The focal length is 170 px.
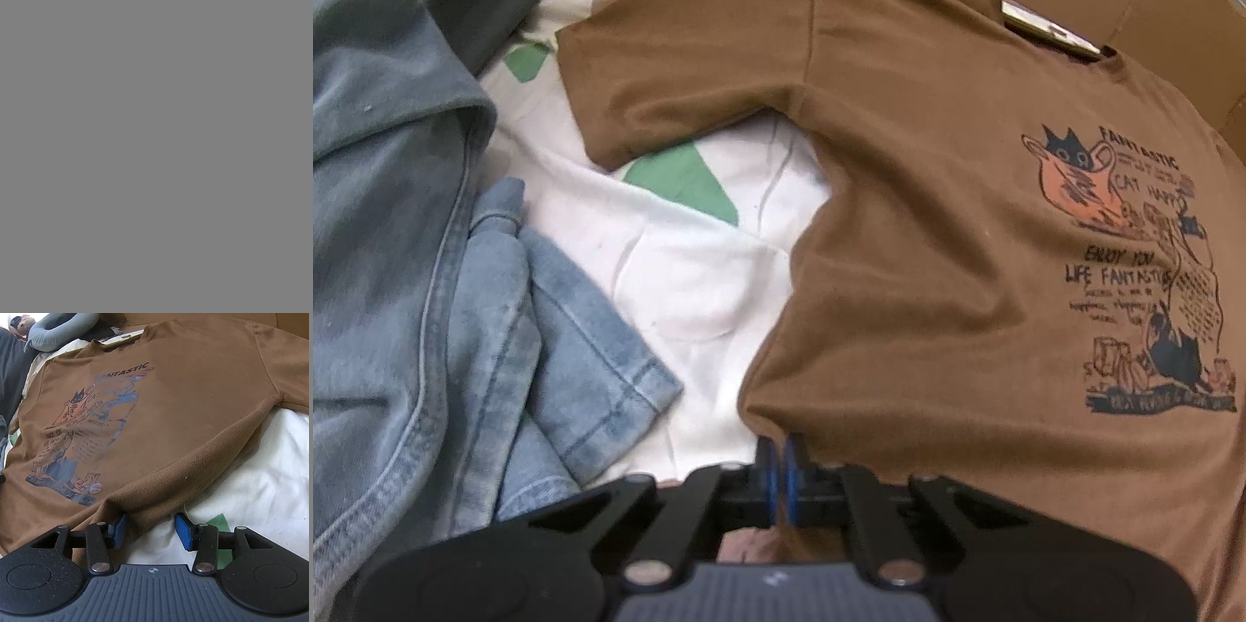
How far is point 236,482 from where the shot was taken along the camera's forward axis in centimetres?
14.7

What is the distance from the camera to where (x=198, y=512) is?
148 millimetres

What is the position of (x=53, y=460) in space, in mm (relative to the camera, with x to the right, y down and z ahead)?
(-172, -13, 266)

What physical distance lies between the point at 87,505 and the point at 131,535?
0.082 metres

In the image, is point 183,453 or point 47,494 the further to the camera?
point 47,494

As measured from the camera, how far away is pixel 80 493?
0.213 metres

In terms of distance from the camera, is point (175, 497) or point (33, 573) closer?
point (33, 573)

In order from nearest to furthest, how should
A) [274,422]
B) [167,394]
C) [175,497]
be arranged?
1. [175,497]
2. [274,422]
3. [167,394]

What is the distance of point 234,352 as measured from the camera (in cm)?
21.1

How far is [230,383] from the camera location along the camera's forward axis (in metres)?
0.190

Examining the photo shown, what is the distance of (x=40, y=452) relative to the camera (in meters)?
0.300

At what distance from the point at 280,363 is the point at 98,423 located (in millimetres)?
293

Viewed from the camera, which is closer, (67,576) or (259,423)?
(67,576)

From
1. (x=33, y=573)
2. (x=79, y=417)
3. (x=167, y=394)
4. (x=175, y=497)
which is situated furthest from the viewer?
(x=79, y=417)

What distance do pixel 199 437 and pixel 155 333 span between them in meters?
0.285

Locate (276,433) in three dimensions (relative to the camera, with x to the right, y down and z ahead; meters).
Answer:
(0.128, -0.038, 0.153)

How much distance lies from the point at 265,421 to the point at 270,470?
58mm

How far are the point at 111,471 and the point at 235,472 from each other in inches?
5.41

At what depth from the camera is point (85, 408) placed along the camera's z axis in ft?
0.960

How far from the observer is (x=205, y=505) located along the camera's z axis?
0.149m

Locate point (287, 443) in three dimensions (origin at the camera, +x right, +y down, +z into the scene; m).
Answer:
(0.137, -0.026, 0.143)

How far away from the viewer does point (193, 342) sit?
25.6cm

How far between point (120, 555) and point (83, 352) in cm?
48.4
